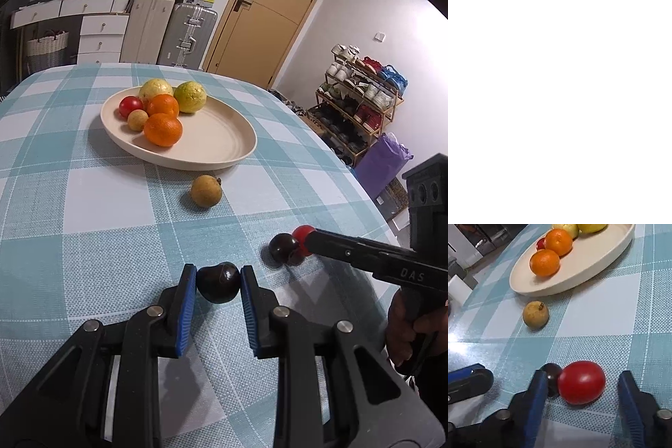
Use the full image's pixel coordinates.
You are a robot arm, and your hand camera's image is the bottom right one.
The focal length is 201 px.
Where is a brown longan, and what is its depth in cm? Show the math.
Pixel: (536, 315)
Endpoints: (525, 324), (545, 305)
Size in the image = sqrt((545 - 525)^2 + (324 - 305)^2) = 28 px
True size: about 2.8 cm
Depth = focal length * true size / size in the image = 201 * 2.8 / 28 = 20.1 cm
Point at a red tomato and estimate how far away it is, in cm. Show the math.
Pixel: (581, 386)
Endpoints: (557, 389), (605, 377)
Size in the image = sqrt((605 - 557)^2 + (389 - 377)^2) = 49 px
True size: about 3.1 cm
Depth = focal length * true size / size in the image = 201 * 3.1 / 49 = 12.7 cm
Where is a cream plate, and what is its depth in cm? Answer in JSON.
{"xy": [625, 239], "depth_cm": 18.3}
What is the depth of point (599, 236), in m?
0.26
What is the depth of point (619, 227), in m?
0.25
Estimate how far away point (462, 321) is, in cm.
35.1
